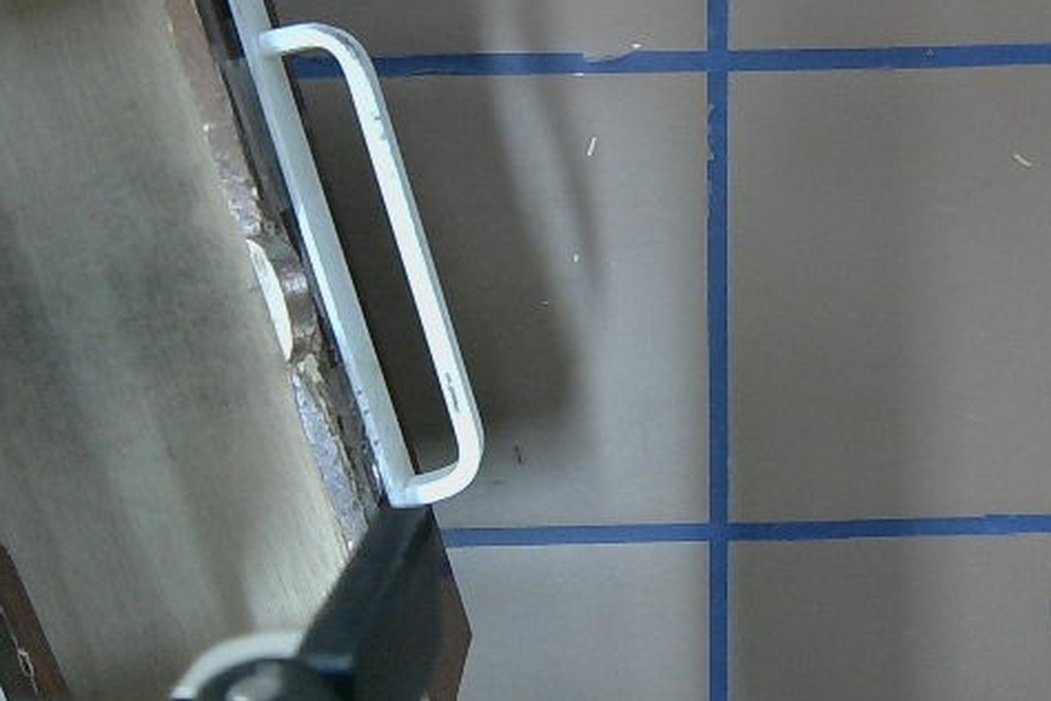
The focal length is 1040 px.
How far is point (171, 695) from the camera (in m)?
0.497
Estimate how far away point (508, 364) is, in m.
0.511
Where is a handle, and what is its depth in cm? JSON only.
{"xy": [267, 45], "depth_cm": 34.4}
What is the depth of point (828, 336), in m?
0.511
